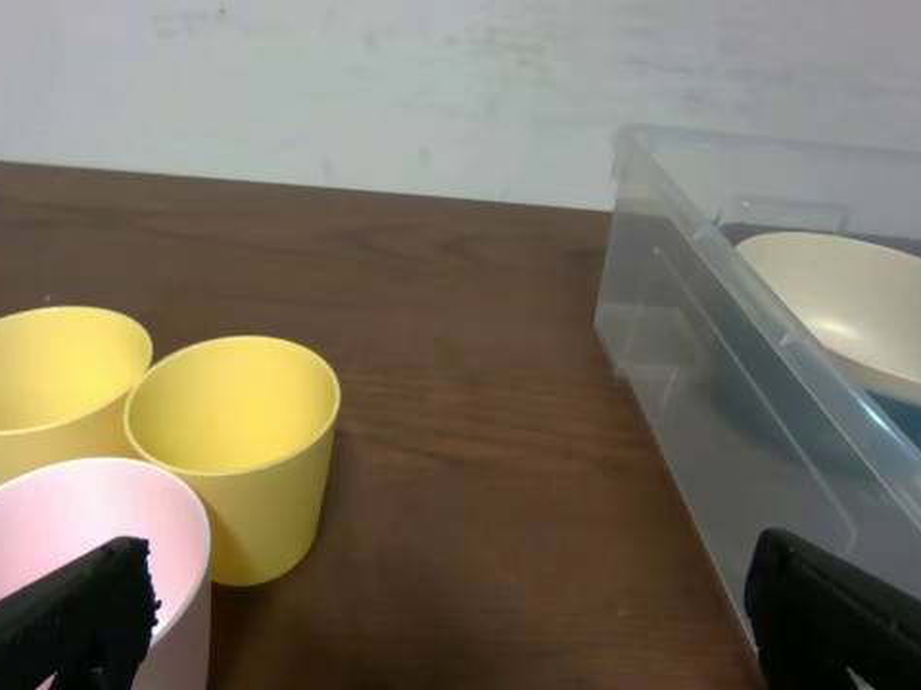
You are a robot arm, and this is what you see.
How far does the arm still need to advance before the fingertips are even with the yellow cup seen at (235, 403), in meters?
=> Approx. 0.164 m.
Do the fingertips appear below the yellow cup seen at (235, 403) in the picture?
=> Yes.
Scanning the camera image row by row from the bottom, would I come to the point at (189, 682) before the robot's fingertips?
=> Yes.
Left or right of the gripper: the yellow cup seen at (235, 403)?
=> Left.
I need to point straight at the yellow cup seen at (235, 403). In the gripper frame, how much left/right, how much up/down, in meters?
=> 0.089 m left; 0.071 m down.
